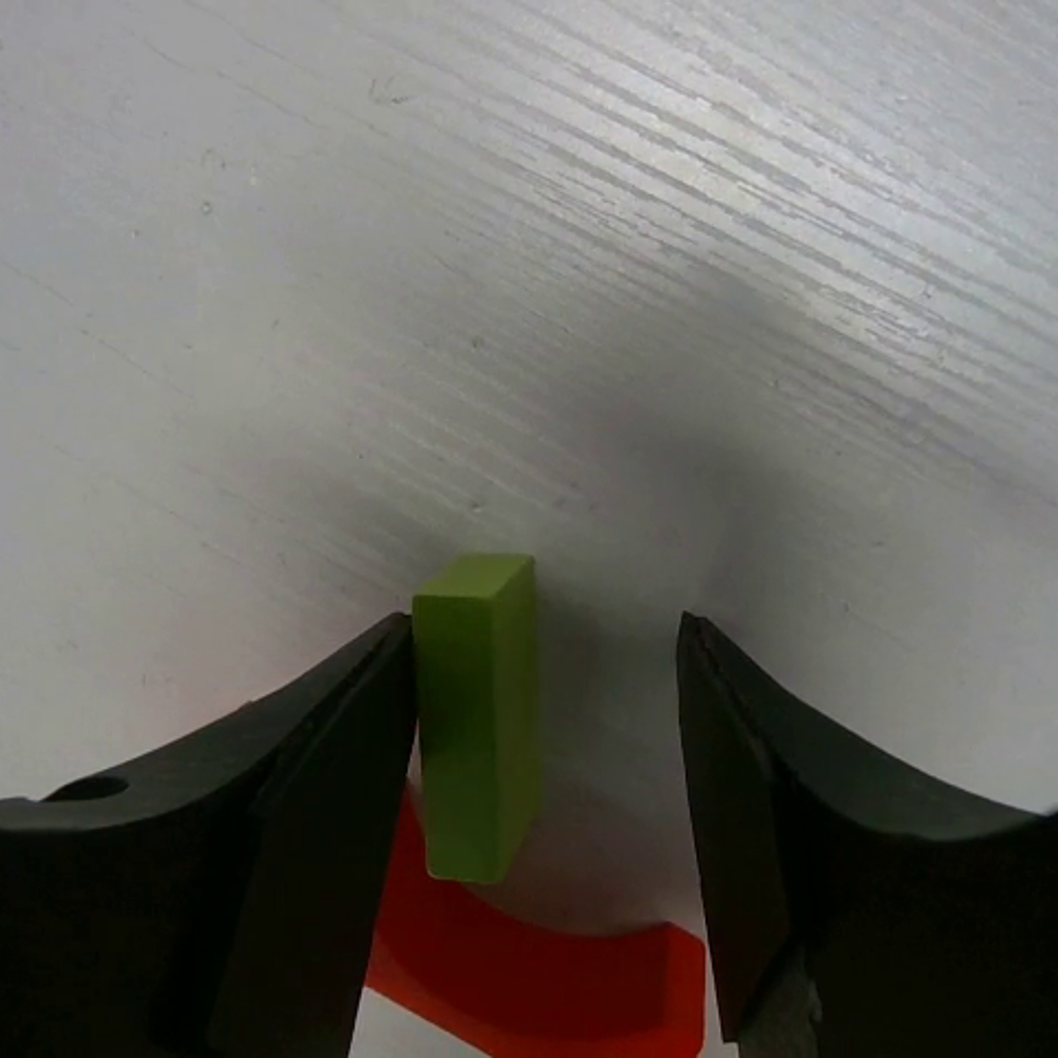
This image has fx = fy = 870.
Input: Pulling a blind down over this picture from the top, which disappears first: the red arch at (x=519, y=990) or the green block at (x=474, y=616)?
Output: The green block.
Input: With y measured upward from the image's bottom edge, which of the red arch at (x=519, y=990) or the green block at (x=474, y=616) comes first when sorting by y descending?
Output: The green block.
